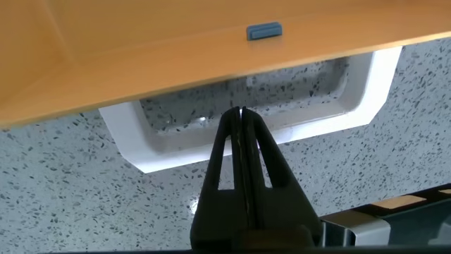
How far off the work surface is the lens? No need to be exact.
The lens's height over the work surface is 5 in.

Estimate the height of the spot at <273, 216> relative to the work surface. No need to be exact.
Relative to the work surface, the height of the spot at <273, 216> is 4 in.

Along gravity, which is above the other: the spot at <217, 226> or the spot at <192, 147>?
Of the spot at <217, 226> and the spot at <192, 147>, the spot at <217, 226> is higher.

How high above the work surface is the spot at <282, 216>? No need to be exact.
The spot at <282, 216> is 4 in above the work surface.

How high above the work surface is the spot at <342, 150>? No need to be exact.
The spot at <342, 150> is 0 in above the work surface.

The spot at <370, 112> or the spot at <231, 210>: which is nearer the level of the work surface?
The one that's lower is the spot at <370, 112>.

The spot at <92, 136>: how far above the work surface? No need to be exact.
The spot at <92, 136> is 0 in above the work surface.

